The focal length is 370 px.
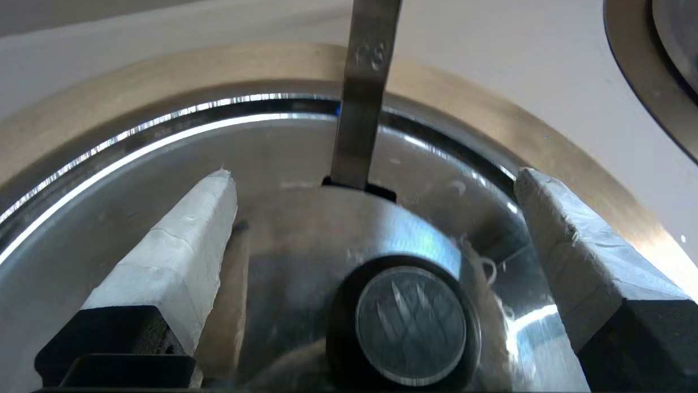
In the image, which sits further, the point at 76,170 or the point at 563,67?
the point at 563,67

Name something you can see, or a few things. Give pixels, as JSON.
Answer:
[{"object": "lid", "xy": [299, 231]}, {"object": "handle", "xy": [364, 95]}]

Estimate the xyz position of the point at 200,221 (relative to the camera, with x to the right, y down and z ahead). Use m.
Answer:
(-0.041, 0.007, 0.100)

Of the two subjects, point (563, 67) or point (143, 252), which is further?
point (563, 67)

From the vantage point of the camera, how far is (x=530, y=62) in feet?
0.665

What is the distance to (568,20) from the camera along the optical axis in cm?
22.4

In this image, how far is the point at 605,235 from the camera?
0.309ft

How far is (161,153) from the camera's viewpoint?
138 millimetres

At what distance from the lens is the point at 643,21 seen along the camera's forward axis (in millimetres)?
232

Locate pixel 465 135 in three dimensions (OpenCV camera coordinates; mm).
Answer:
(48, -25, 151)

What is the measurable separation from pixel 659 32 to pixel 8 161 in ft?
1.085

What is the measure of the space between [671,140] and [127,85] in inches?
9.80

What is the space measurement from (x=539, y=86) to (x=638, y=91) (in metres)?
0.056

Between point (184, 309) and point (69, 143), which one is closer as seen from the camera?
point (184, 309)

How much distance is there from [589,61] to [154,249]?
0.779 ft

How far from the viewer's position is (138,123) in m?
0.133

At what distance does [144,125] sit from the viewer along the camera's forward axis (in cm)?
13.3

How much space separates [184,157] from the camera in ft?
0.462
